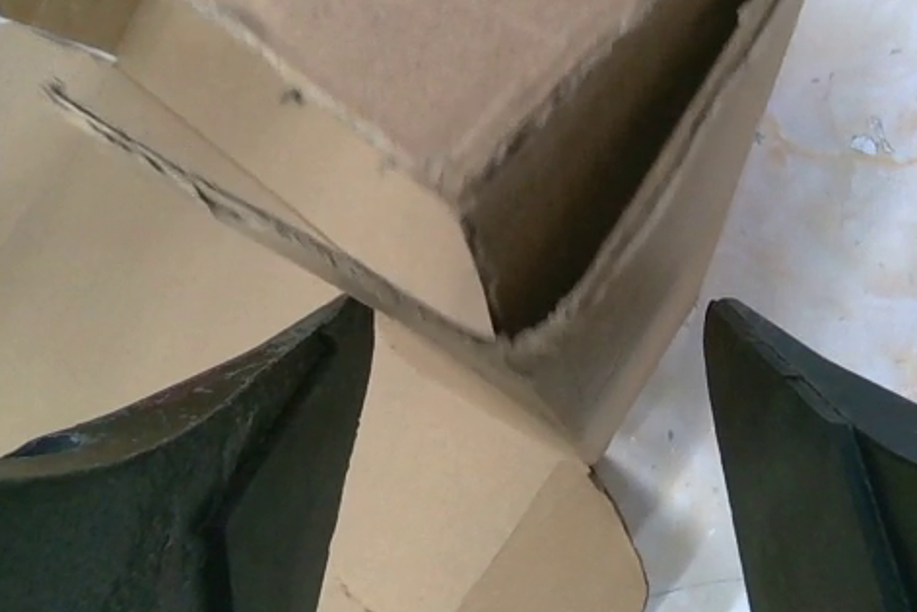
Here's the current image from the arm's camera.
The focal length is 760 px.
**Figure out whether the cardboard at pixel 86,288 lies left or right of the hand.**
left

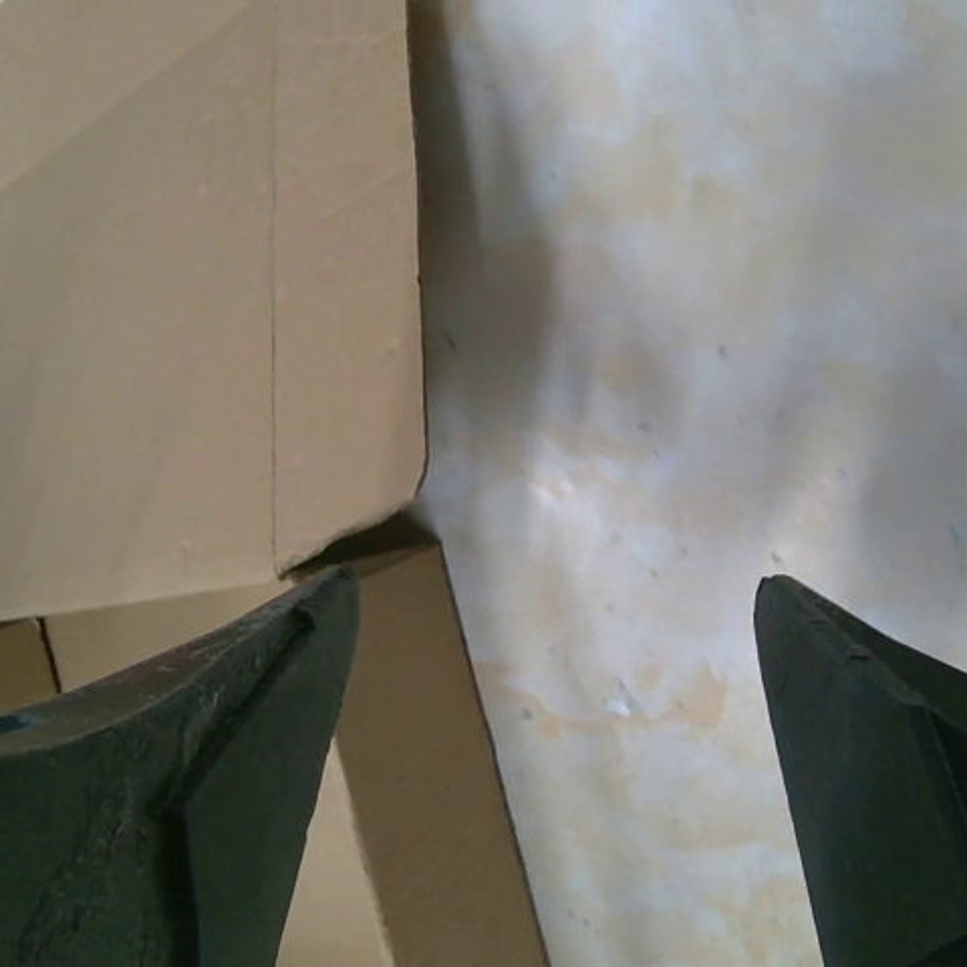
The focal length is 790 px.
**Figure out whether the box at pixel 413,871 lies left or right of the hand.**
left

